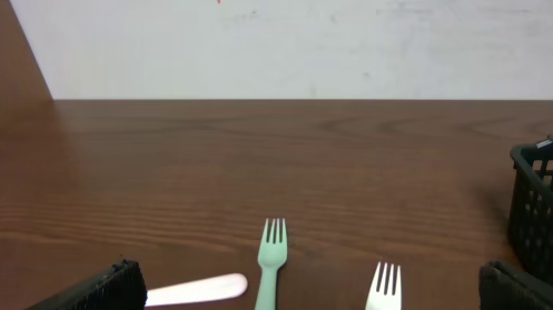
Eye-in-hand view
Q1. To center the gripper on the white spoon, go left or right?
A1. Left.

Q2. How deep is the white spoon relative to the fingertips, in the gripper's pointing direction?
A2. 0.142m.

Q3. How much higher or lower than the tool line is the white spoon, as seen by the wrist camera?
A3. 0.153m down.

